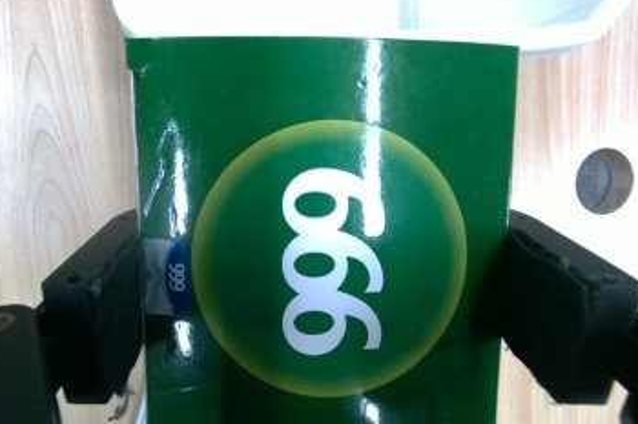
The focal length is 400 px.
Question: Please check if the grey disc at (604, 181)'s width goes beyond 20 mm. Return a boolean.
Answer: True

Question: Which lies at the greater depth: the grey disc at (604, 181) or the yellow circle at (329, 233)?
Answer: The grey disc.

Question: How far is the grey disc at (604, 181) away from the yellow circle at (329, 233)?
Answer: About 12.5 in.

